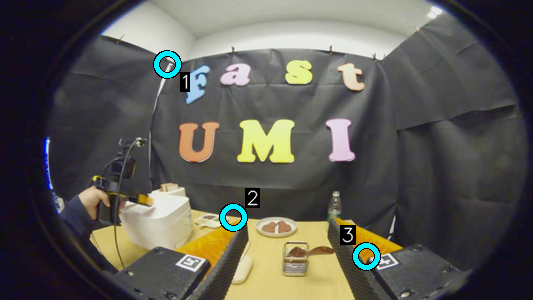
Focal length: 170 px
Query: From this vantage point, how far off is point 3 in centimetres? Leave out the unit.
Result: 6.3
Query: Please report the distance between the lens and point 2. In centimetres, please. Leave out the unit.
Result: 85.4
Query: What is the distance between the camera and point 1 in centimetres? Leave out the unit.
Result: 105.0
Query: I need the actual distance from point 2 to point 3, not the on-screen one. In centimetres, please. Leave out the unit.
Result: 91.1
